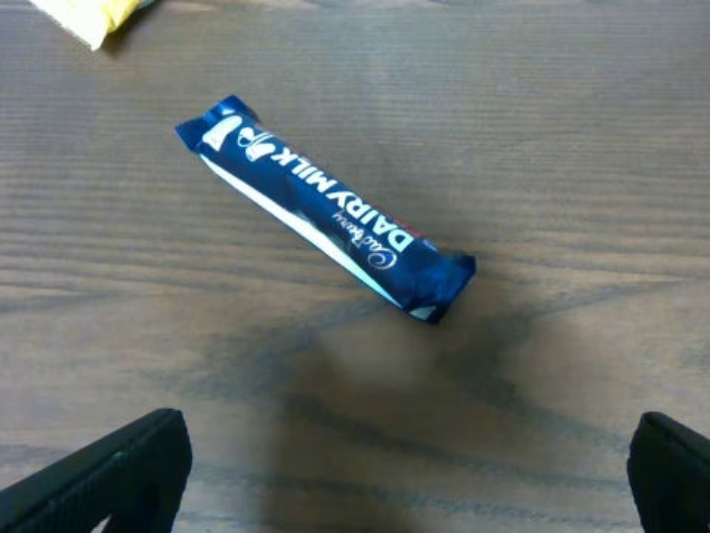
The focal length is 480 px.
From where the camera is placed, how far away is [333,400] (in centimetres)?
19.3

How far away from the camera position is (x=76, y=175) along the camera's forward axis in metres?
0.251

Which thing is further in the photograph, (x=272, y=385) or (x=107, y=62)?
(x=107, y=62)

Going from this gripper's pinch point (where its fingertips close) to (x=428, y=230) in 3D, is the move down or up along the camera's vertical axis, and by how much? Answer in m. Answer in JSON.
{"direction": "up", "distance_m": 0.051}

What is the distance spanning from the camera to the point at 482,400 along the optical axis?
18.7 centimetres

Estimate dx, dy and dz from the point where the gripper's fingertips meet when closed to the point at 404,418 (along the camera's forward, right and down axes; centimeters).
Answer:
(9.3, 1.1, 2.6)

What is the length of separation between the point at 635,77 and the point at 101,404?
30.3cm

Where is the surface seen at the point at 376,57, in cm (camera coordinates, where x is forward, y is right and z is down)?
(26.7, 1.3, -11.6)

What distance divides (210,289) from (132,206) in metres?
0.061

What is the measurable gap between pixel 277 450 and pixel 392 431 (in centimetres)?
4.5

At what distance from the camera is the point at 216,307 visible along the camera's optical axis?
215mm

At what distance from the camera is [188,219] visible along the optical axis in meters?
0.234

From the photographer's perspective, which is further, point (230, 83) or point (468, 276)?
point (230, 83)

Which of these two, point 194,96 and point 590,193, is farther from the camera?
point 194,96

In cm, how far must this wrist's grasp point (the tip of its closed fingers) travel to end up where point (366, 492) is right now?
9.8

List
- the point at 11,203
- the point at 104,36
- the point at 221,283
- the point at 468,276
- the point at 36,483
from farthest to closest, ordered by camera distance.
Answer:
1. the point at 104,36
2. the point at 11,203
3. the point at 221,283
4. the point at 468,276
5. the point at 36,483

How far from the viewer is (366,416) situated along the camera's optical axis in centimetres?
19.0

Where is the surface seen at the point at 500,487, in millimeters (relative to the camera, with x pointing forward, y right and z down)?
(174, 55, 83)

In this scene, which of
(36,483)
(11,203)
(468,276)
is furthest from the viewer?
(11,203)

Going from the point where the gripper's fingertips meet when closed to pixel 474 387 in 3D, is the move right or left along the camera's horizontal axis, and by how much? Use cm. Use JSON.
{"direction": "right", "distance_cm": 3.9}

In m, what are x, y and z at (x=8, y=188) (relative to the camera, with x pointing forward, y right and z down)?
(0.251, -0.167, -0.038)

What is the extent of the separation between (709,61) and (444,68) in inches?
5.88

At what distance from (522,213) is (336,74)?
0.416 ft

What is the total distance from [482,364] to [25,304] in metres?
0.199

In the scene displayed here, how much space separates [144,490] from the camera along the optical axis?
0.297ft

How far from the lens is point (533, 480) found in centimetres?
17.4

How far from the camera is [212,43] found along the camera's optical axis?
0.920ft
